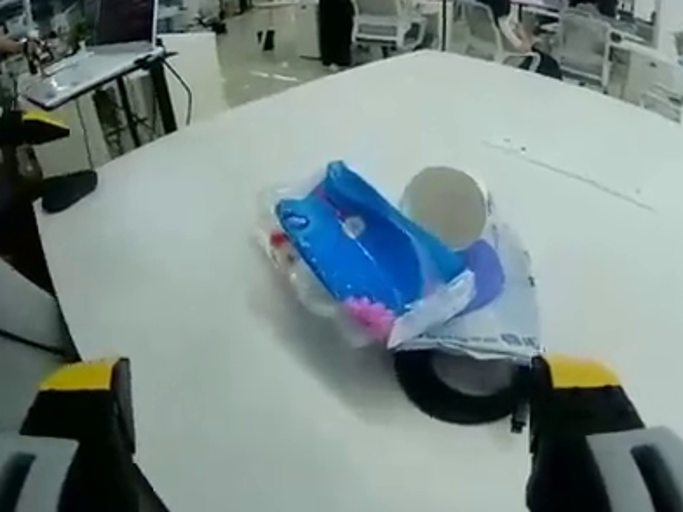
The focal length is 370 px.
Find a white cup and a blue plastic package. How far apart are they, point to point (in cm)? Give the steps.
White cup: pixel (446, 206), depth ≈ 28.1 cm
Blue plastic package: pixel (373, 251), depth ≈ 23.8 cm
Difference across the image ≈ 7.1 cm
Depth difference = 28.1 - 23.8 = 4.3 cm
Straight-line distance = √(difference across the image² + depth difference²) = √(7.1² + 4.3²) = 8.3 cm
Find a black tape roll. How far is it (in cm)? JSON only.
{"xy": [460, 389], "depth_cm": 20.7}
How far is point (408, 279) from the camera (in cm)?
21.5
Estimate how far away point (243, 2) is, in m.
5.11
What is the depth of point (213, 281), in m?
0.32
